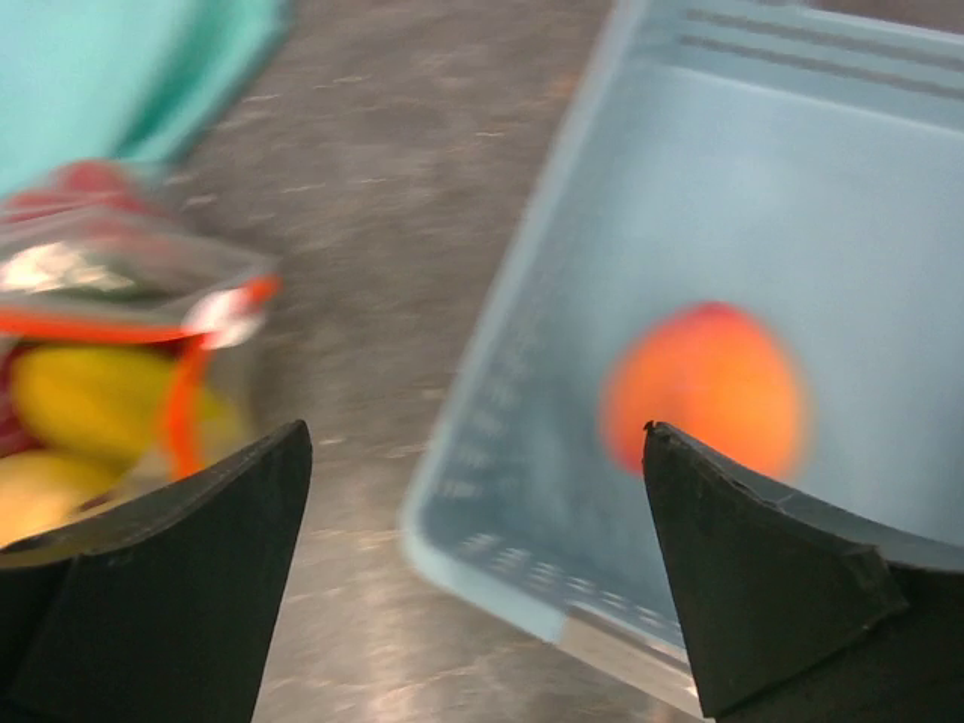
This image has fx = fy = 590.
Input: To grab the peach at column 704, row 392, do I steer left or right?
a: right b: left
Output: a
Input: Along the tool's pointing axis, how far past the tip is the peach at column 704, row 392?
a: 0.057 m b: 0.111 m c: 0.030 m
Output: a
